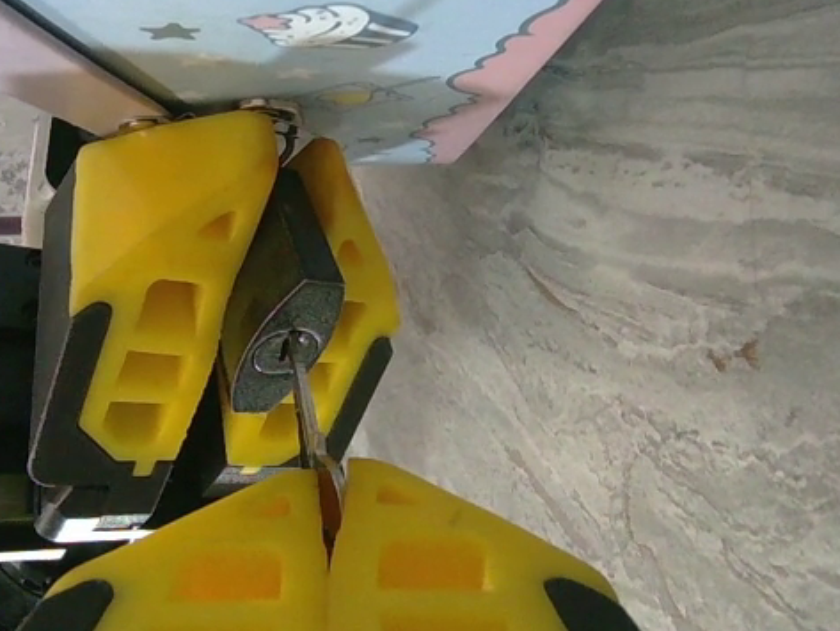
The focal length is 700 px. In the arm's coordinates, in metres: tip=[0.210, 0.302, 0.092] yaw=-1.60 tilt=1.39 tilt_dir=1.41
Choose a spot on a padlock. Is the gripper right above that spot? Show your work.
Padlock: at (279, 315)
Where the gripper would land: (807, 434)
Gap right in the picture ≈ -0.019 m
Gap up in the picture ≈ 0.020 m
Picture right, in the arm's axes = (cos(yaw), sin(yaw)) = (cos(-1.60), sin(-1.60)) = (-0.029, -1.000)
Picture up, in the arm's axes = (-sin(yaw), cos(yaw)) = (1.000, -0.029)
Move = gap right * picture right + gap up * picture up = -0.019 * (-0.029, -1.000) + 0.020 * (1.000, -0.029) = (0.021, 0.018) m
Target = tip + move = (0.210, 0.302) + (0.021, 0.018) = (0.231, 0.320) m
Length of the move = sqrt(0.021^2 + 0.018^2) = 0.028 m
Lined up (within 0.02 m)? 0.028 >= 0.02, so no
